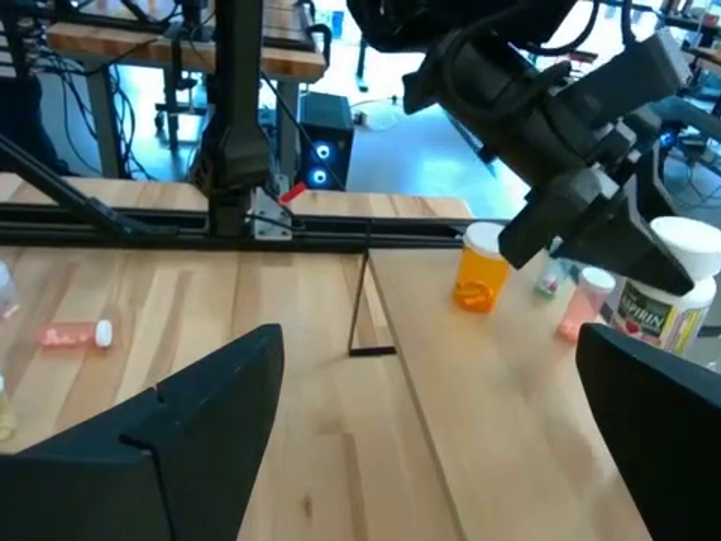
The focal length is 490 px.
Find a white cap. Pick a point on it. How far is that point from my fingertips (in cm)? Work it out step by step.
Where the fingertips would meet: pixel (443, 348), depth ≈ 10.9 cm
White cap: pixel (697, 242), depth ≈ 27.7 cm
Forward = object depth - fingertip depth = 27.7 - 10.9 = 16.8 cm
Right of the fingertips ≈ 16.2 cm
Down from the fingertips ≈ -3.1 cm
Distance = sqrt(forward^2 + right^2 + down^2) = sqrt(16.8^2 + 16.2^2 + (-3.1)^2) = 23.5 cm
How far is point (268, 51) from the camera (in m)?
1.510
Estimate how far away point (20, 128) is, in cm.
153.4
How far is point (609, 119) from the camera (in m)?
0.274
